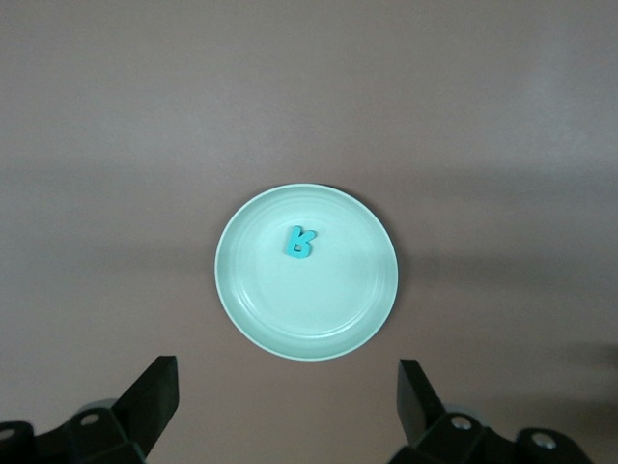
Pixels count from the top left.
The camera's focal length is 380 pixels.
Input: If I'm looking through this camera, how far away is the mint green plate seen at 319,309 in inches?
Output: 16.9
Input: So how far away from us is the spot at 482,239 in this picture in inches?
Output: 15.8
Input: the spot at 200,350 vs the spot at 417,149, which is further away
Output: spot at 200,350
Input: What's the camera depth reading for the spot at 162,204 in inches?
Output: 17.0
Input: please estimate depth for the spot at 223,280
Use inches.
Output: 16.6
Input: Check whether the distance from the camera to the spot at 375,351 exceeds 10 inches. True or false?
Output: true
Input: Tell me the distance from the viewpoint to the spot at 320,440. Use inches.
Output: 18.6
